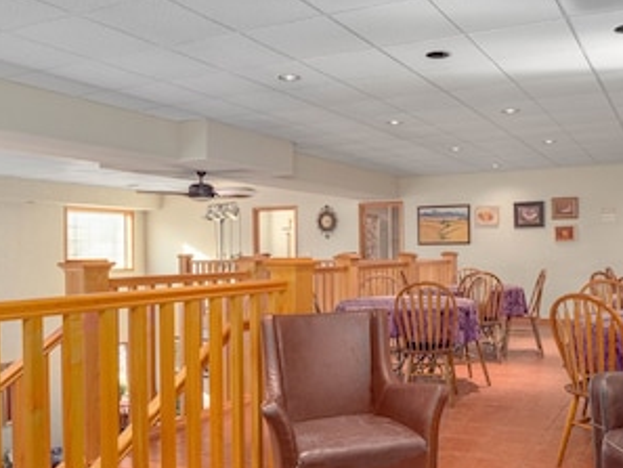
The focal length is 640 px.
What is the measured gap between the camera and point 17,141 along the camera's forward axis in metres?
5.50

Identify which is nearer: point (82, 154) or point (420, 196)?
point (82, 154)

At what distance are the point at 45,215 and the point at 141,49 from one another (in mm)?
6950

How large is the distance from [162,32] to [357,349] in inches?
87.8

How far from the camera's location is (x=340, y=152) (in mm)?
8148

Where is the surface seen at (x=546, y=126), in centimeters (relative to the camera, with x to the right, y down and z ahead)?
(242, -110, 627)

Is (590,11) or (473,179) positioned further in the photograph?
(473,179)

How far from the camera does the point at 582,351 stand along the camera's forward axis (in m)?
3.11

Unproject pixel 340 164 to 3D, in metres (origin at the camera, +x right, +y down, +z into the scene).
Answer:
(0.47, -0.96, 9.04)

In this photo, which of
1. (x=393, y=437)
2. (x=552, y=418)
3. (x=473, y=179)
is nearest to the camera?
(x=393, y=437)

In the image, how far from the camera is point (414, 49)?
4.04 m

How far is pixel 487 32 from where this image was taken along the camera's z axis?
3.68 meters

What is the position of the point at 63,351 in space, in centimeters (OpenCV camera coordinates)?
(-76, 38, 219)

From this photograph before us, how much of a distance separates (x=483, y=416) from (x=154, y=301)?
2.61 m

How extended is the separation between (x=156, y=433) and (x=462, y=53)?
3150 millimetres

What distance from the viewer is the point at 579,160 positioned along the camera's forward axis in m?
8.50

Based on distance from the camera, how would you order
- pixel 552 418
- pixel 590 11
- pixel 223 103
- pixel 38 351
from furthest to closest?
1. pixel 223 103
2. pixel 552 418
3. pixel 590 11
4. pixel 38 351

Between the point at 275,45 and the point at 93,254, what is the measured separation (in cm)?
828

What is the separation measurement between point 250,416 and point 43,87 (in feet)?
11.2

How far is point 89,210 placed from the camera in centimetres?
1142

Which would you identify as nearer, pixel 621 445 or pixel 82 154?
pixel 621 445

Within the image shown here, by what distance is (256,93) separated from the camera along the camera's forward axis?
5.28m

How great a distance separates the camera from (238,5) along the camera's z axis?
11.4 ft
